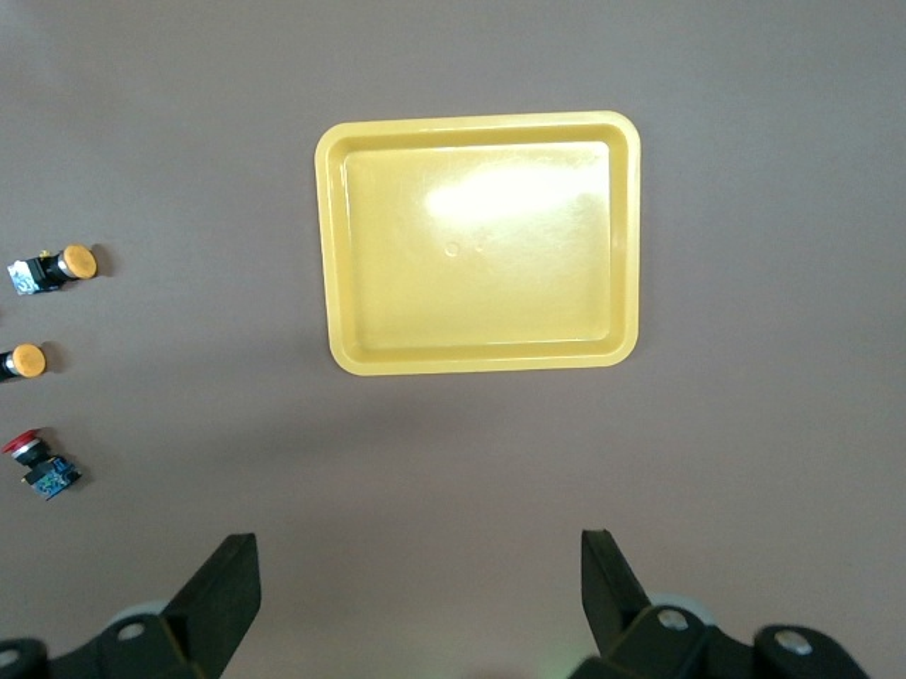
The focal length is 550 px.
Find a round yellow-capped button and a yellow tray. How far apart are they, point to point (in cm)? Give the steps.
Round yellow-capped button: at (77, 255), depth ≈ 58.4 cm
Yellow tray: at (479, 236), depth ≈ 59.9 cm
Offset across the image ≈ 43.4 cm
Depth offset = 59.9 - 58.4 = 1.5 cm
Straight-line distance = sqrt(offset across the image^2 + depth offset^2) = sqrt(43.4^2 + 1.5^2) = 43.4 cm
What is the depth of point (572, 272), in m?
0.604
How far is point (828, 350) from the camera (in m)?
0.611
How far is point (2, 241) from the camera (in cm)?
60.7
